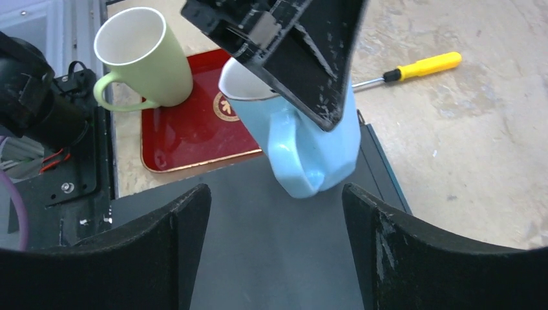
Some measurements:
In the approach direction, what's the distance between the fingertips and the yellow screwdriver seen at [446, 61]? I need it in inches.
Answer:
~9.1 inches
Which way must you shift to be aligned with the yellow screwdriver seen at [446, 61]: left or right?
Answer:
right
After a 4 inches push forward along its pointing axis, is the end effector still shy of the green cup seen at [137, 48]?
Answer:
yes
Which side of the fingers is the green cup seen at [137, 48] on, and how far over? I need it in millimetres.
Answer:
169 millimetres left
